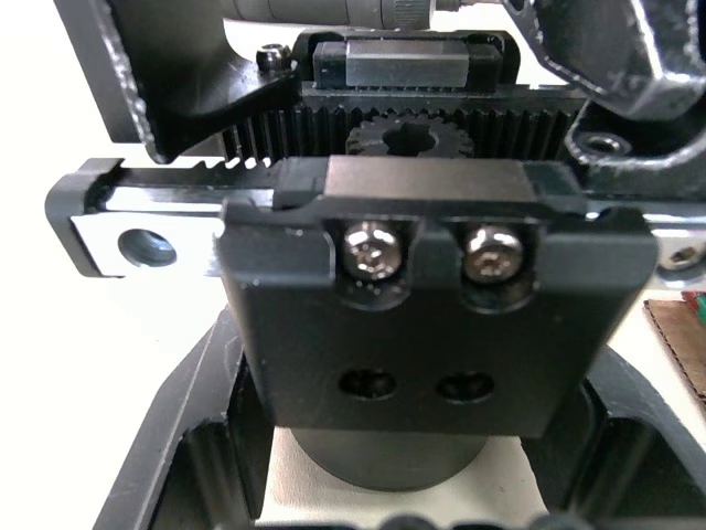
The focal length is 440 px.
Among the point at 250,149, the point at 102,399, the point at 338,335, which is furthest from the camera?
the point at 102,399

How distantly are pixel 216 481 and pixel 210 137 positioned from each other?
2.15 inches

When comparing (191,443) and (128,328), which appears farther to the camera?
(128,328)

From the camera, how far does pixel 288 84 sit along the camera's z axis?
0.069 meters

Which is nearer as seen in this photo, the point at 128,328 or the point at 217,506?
the point at 217,506

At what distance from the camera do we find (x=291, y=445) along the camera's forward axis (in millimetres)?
98

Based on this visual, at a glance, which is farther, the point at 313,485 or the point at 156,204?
the point at 313,485

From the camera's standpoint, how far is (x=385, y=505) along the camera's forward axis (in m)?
0.091

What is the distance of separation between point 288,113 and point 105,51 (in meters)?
0.027

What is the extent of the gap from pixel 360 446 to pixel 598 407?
0.044m

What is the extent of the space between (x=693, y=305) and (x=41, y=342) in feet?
0.567

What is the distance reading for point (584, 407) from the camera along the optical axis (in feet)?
0.213

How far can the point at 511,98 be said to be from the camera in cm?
7.4

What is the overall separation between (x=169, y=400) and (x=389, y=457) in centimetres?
4.6

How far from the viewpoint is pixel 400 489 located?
0.093 m

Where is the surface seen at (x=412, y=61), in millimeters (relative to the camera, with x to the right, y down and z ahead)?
(11, -34, 73)

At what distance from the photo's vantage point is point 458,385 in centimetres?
6.0

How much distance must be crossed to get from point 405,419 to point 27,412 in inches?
3.54

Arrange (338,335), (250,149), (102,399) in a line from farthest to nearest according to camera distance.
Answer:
(102,399), (250,149), (338,335)

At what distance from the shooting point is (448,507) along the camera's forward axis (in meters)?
0.086

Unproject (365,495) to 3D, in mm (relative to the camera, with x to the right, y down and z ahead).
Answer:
(4, 50, 91)

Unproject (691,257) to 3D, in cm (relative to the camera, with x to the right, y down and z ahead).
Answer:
(5.0, 0.0, 6.1)

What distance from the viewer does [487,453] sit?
0.288ft
